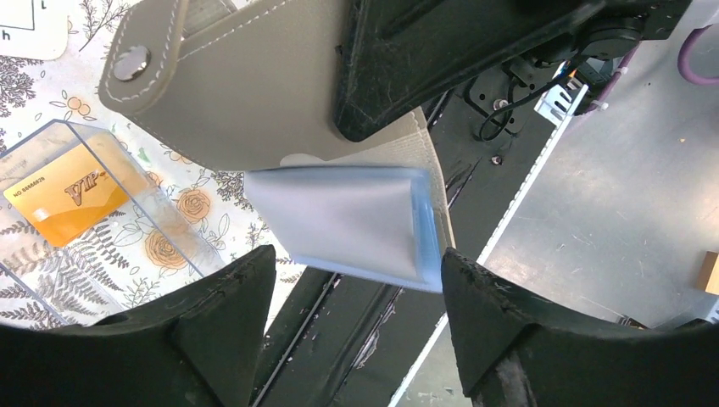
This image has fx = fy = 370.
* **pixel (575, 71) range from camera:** 38.1 cm
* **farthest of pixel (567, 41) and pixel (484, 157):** pixel (484, 157)
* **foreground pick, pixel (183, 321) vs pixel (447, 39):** pixel (183, 321)
